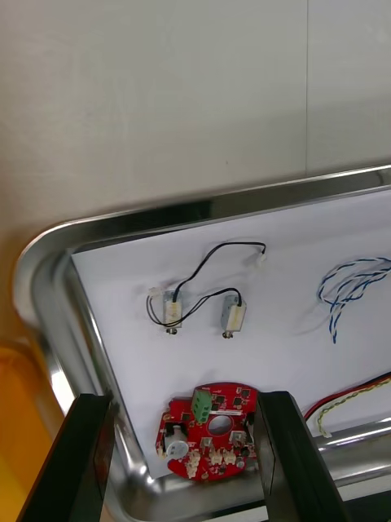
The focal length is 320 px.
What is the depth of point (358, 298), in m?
0.218
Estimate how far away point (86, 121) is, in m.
0.155
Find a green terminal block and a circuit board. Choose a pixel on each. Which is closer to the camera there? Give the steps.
Green terminal block: pixel (201, 404), depth ≈ 22.0 cm
Circuit board: pixel (220, 435), depth ≈ 24.4 cm
Compare the depths: 22.0 < 24.4
Closer: green terminal block
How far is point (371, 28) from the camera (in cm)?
15.5
